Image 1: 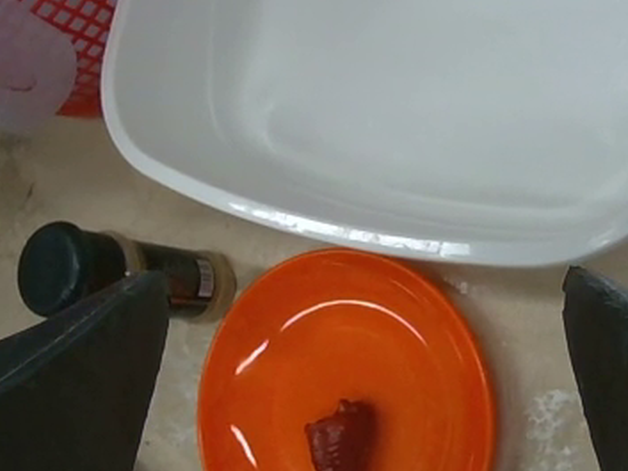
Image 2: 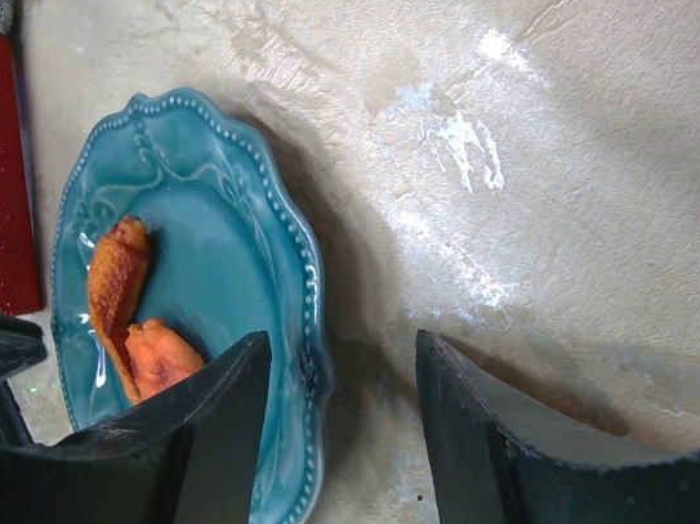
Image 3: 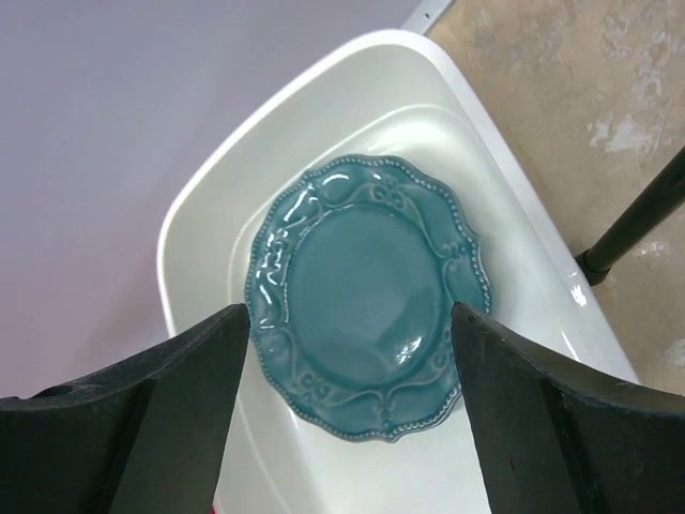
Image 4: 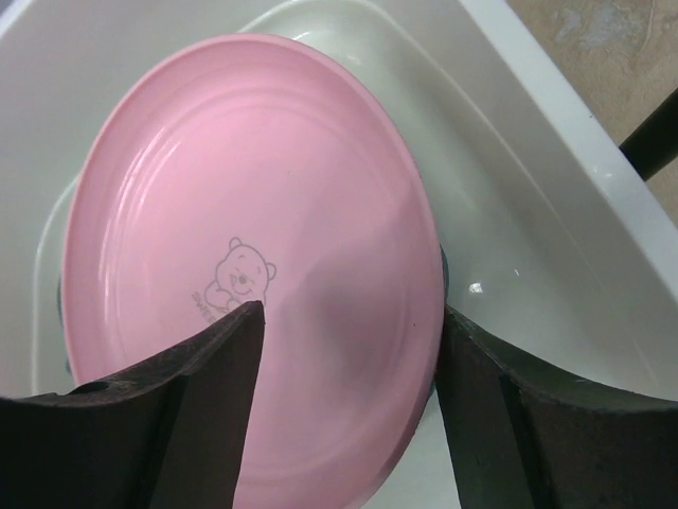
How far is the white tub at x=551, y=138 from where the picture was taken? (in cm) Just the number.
10.2
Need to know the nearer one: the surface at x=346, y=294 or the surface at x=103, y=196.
surface at x=346, y=294
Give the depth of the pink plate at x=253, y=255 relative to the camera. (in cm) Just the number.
18.3
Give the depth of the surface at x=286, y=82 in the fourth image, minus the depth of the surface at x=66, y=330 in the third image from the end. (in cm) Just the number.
-10.2
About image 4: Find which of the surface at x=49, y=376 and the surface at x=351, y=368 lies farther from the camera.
surface at x=49, y=376
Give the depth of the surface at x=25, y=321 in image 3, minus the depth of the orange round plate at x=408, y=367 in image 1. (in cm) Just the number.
7.6
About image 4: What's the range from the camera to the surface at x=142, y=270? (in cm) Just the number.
20.3
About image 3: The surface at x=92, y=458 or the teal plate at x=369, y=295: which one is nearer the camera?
surface at x=92, y=458
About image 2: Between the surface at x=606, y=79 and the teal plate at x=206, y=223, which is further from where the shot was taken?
teal plate at x=206, y=223
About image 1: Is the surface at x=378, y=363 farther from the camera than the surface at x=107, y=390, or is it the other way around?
surface at x=378, y=363
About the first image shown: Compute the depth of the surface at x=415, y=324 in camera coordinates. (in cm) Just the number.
31.1
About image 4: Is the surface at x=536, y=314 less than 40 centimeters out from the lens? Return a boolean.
true
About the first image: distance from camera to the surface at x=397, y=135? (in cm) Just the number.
34.2
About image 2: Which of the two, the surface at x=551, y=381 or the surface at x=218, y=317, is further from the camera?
surface at x=218, y=317
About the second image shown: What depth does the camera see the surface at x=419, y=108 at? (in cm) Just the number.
15.0
